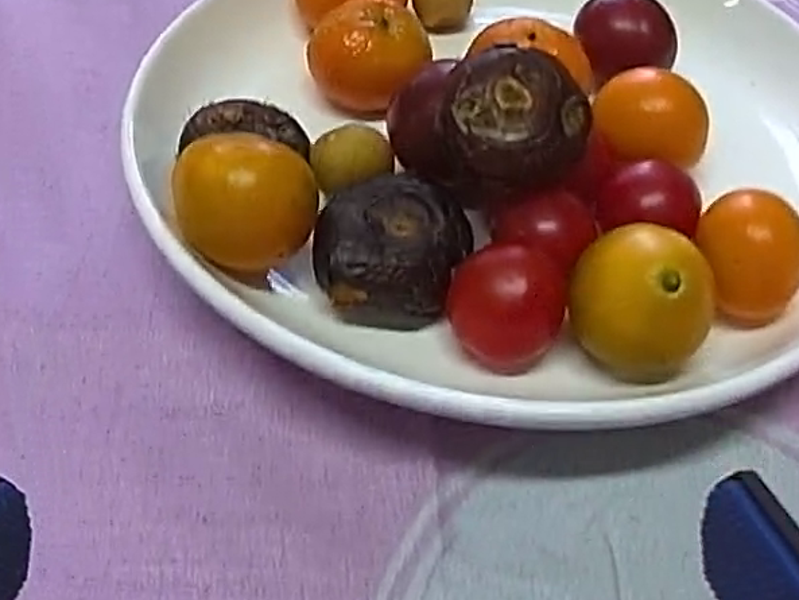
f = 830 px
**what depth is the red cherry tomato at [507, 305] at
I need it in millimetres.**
199 millimetres

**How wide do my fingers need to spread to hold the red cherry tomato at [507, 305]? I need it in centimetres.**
2.9 centimetres

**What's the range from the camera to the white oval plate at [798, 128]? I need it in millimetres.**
276 millimetres

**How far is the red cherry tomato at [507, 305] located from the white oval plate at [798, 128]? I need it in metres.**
0.160 metres

